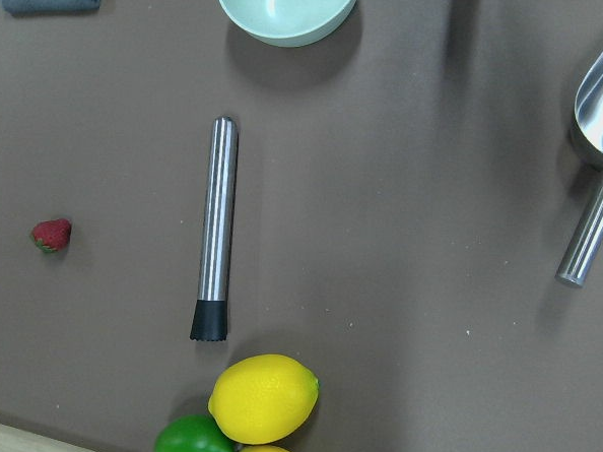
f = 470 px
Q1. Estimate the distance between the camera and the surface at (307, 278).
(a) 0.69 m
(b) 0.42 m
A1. b

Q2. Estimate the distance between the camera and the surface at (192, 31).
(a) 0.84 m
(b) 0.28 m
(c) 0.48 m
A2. c

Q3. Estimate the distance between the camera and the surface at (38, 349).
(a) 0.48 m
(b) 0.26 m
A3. a

